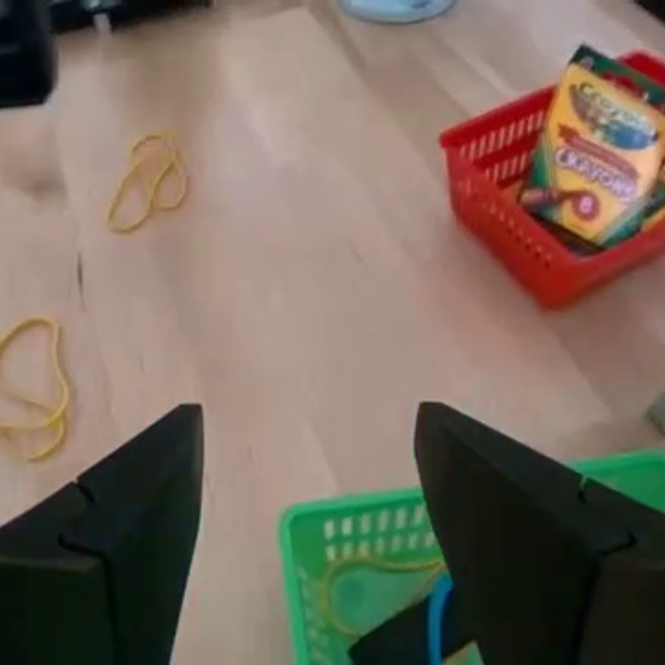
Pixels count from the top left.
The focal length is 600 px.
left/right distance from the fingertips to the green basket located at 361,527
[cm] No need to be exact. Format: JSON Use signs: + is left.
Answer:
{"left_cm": -3}
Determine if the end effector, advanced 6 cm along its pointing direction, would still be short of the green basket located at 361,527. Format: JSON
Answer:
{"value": true}
